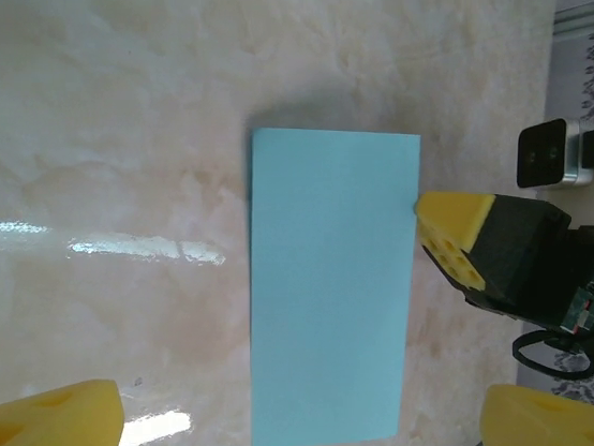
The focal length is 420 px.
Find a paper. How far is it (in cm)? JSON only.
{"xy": [335, 192], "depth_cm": 23.2}
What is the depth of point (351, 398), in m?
0.257
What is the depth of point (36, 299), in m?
0.160
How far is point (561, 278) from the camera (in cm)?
21.3
